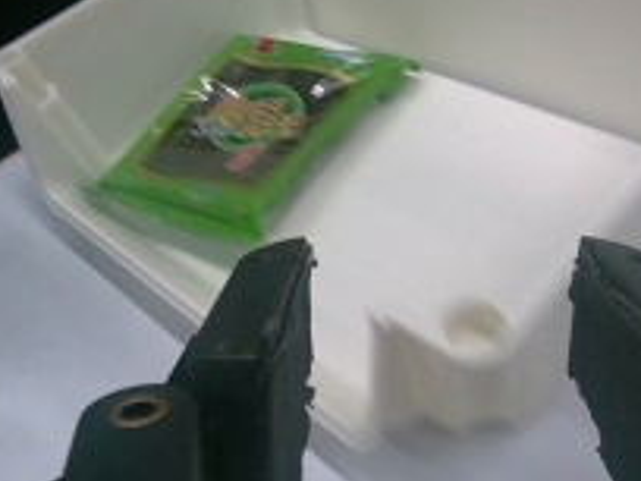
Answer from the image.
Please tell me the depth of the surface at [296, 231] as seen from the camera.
321 millimeters
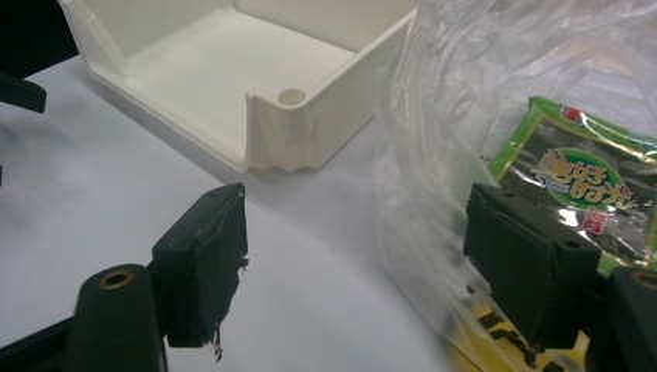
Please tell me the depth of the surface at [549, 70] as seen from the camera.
282 millimeters
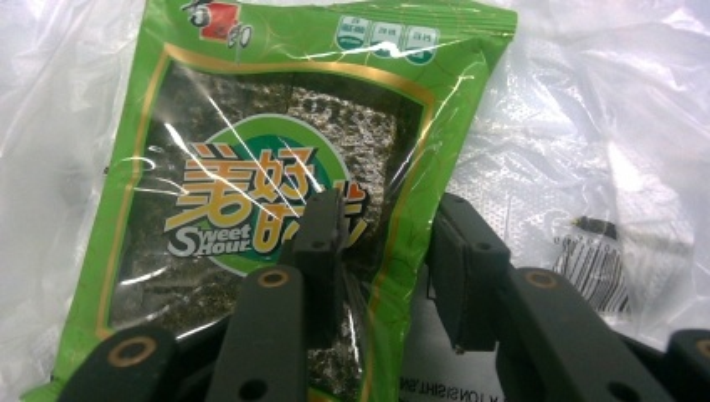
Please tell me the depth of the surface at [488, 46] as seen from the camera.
100 millimeters
